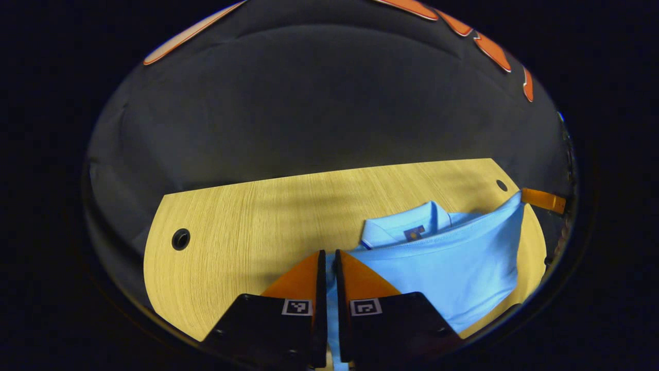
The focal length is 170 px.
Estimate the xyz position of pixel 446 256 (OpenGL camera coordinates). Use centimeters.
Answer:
(18.7, -12.0, -19.1)

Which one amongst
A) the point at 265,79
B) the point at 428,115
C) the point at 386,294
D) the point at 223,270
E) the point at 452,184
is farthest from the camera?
the point at 452,184

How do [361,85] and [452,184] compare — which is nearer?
[361,85]

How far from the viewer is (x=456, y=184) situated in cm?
31.5

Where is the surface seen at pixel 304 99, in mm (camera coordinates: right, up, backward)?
(-35, 144, -199)

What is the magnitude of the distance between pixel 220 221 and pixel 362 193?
0.890ft

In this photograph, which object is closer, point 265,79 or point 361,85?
point 265,79

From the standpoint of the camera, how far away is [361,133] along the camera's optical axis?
0.265 m

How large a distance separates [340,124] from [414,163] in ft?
0.758

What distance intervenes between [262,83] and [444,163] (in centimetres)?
46.3

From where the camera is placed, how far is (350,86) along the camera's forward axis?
189 mm

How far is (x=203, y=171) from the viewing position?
269mm

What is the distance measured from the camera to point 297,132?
0.245m

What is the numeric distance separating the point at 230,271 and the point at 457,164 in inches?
23.61

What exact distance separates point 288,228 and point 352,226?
101mm

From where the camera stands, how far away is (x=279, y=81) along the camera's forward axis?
0.169 metres

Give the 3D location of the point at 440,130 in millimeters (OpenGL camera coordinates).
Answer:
(237, 141, -268)

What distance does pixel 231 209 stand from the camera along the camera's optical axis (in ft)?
0.882

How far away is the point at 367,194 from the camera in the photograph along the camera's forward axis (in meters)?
0.298

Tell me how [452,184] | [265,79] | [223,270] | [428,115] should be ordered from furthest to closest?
[452,184]
[428,115]
[223,270]
[265,79]

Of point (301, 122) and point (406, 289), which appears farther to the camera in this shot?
point (301, 122)

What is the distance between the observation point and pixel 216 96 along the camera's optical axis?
0.529 feet

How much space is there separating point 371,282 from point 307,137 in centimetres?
24.4
